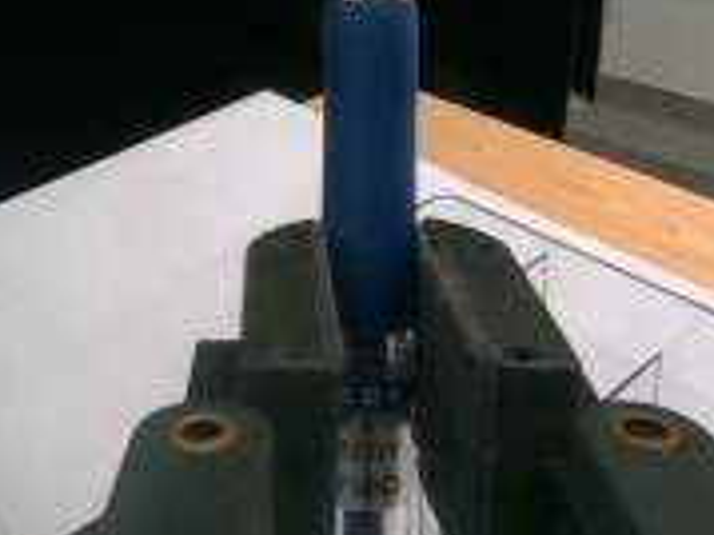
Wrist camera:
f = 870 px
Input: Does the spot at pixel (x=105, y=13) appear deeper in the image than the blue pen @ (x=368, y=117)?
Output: yes
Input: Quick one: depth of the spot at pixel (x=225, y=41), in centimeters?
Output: The camera is 133.2 cm from the spot at pixel (x=225, y=41).
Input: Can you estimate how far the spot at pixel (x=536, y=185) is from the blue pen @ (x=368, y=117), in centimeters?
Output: The distance is about 44.4 cm.
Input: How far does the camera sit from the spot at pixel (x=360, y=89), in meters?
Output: Roughly 0.094 m from the viewpoint.
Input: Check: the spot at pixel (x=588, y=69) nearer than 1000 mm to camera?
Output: no
